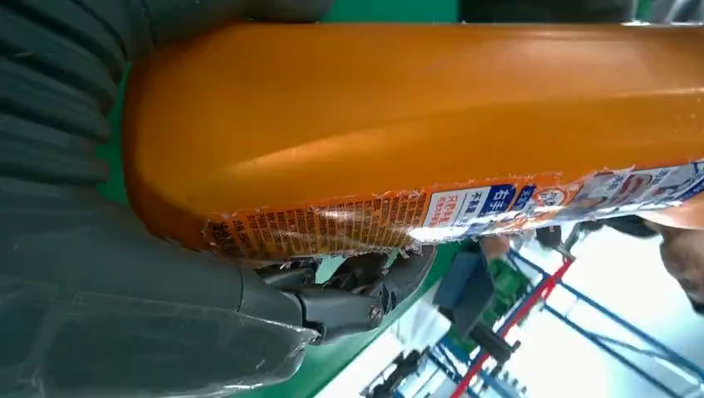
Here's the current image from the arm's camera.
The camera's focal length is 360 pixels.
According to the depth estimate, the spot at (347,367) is 77 centimeters from the camera.
